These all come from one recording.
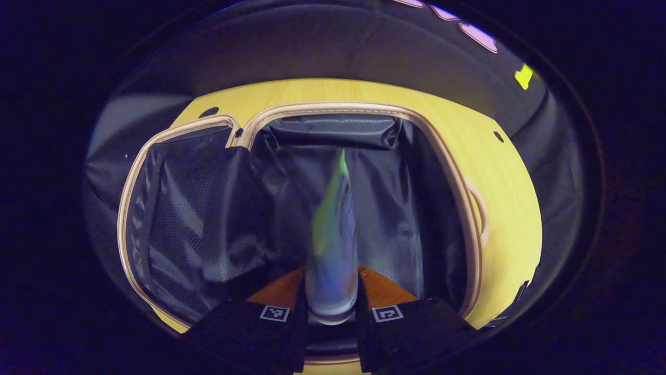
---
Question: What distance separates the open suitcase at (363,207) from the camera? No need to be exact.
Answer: about 19 cm

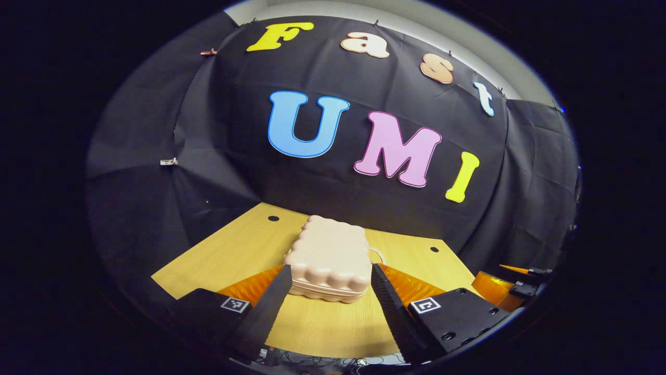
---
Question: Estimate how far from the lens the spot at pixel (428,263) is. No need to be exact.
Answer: about 63 cm

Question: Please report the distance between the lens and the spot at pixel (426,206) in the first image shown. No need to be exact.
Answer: about 18 cm

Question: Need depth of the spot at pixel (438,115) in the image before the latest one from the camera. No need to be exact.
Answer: about 32 cm

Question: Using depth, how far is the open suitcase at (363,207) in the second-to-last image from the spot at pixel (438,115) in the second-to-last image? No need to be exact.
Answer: about 36 cm

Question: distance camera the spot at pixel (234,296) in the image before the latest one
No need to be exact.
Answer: about 8 cm

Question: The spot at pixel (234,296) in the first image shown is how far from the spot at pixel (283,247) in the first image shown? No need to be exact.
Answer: about 9 cm

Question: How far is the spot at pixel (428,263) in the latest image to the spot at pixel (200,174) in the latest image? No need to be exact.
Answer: about 116 cm

